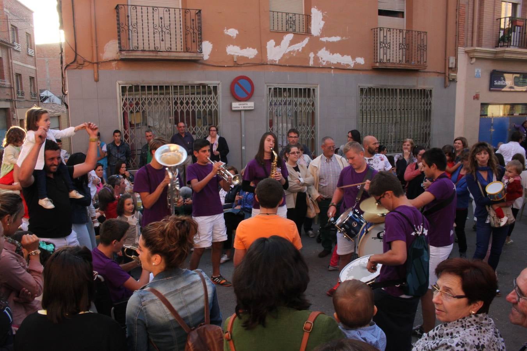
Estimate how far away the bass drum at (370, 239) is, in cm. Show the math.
Opposite edges: (370, 223), (370, 254)
Physical span ≈ 32.4 cm
Span in pixels = 254 - 223 = 31 px
Focal length ≈ 430 px
Depth = focal length * physical span / span in pixels = 430 * 32.4 / 31 = 449.4 cm
